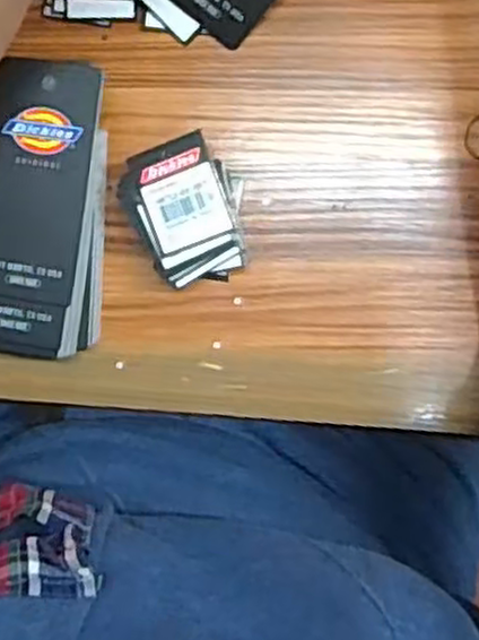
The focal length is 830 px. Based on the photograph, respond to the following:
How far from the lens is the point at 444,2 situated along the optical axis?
395mm

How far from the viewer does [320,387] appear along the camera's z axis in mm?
422

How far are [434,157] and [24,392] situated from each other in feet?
0.772

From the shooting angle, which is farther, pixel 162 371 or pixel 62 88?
pixel 162 371

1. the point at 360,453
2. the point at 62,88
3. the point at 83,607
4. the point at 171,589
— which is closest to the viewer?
the point at 83,607

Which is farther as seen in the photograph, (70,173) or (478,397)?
(478,397)

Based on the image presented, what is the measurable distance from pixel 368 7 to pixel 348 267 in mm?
126

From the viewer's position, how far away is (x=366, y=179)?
0.408 metres

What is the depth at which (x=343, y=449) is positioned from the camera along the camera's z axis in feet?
1.649

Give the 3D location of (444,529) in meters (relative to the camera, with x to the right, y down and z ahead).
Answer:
(0.123, 0.126, 0.517)

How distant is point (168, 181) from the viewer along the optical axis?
382 millimetres

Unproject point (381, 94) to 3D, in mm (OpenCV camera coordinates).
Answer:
(68, -109, 405)

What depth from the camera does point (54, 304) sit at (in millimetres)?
381

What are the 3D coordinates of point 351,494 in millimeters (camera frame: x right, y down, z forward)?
(63, 99, 482)

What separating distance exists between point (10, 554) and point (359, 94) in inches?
10.50

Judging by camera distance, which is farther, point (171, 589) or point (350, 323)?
point (350, 323)

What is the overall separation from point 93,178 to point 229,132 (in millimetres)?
72

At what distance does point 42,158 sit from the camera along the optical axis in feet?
1.225

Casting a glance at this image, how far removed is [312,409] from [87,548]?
169mm

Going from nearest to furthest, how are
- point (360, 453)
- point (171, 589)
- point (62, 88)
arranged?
1. point (171, 589)
2. point (62, 88)
3. point (360, 453)

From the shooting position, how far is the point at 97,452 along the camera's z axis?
43.2 cm

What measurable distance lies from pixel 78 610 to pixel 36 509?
0.144ft

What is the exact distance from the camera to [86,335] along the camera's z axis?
0.413 metres
